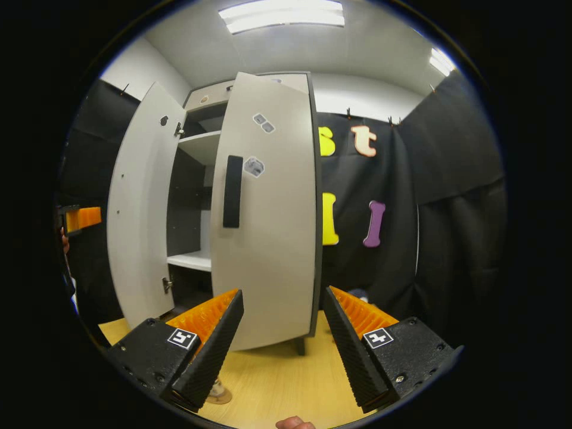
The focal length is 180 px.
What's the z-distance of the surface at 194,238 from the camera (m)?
0.696
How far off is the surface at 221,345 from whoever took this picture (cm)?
7.4
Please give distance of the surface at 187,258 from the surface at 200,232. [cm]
23.1
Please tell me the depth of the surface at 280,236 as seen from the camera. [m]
0.402
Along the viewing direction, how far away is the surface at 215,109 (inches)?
21.7
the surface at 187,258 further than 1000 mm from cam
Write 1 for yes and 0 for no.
0
